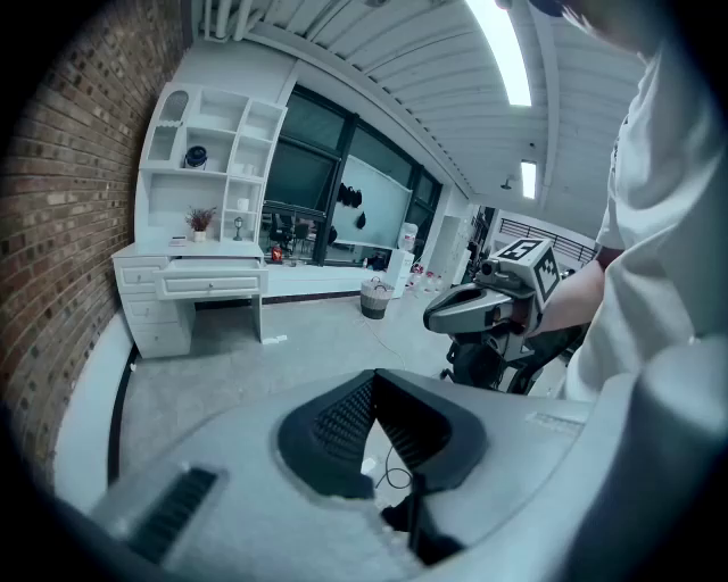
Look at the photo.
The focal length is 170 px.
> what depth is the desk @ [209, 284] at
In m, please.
Somewhere near 0.68 meters.
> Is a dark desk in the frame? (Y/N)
N
